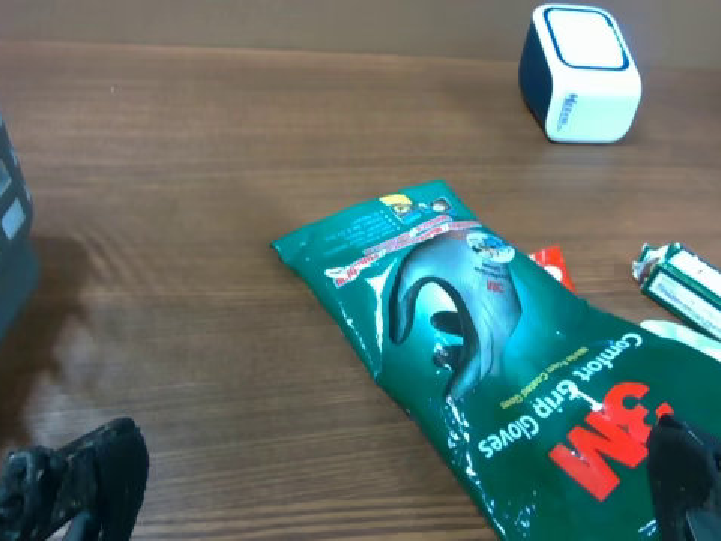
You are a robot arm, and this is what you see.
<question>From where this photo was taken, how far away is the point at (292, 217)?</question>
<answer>About 0.355m</answer>
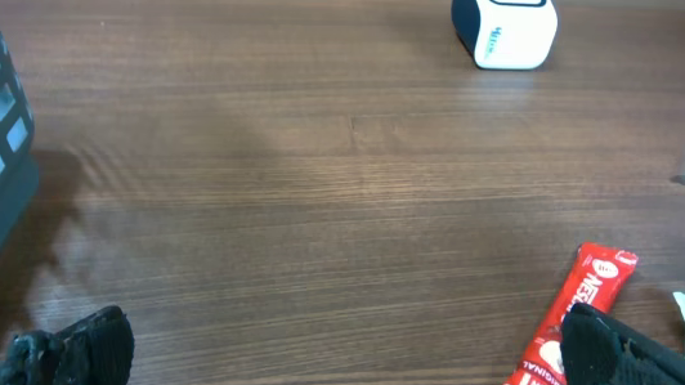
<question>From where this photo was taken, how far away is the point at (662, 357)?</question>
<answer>About 0.070m</answer>
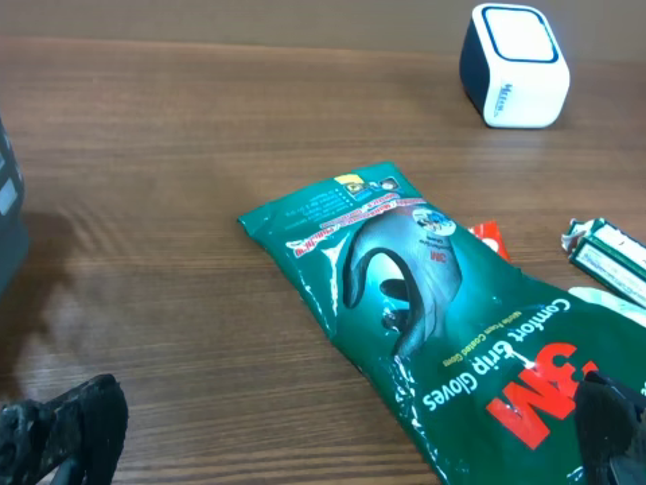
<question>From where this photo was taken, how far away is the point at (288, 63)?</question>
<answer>About 0.533m</answer>
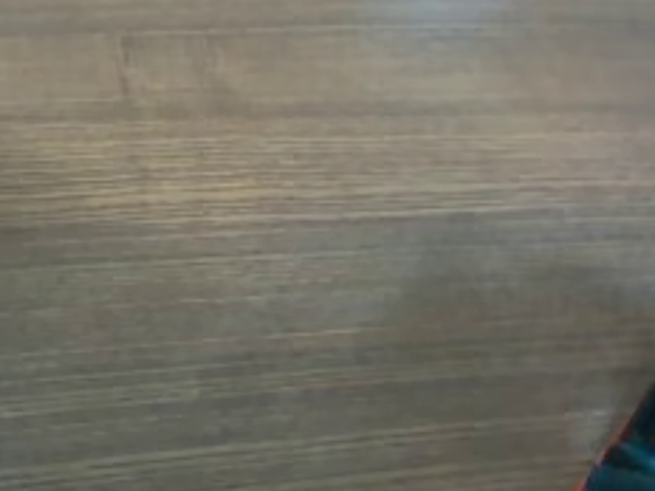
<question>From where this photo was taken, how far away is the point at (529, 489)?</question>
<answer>About 0.274m</answer>
